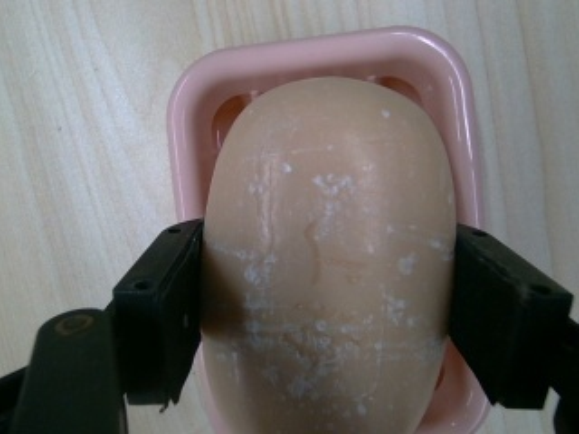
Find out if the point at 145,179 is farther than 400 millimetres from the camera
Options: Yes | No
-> No
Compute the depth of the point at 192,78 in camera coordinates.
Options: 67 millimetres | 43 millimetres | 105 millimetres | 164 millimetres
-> 105 millimetres
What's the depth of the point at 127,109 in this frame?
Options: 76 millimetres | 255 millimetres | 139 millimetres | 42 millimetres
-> 139 millimetres
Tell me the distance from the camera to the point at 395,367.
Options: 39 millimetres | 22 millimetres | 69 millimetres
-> 69 millimetres
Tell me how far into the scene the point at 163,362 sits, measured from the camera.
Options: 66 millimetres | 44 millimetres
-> 66 millimetres
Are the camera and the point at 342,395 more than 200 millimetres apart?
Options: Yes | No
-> No
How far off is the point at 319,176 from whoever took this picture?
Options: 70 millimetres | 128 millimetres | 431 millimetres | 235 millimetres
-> 70 millimetres
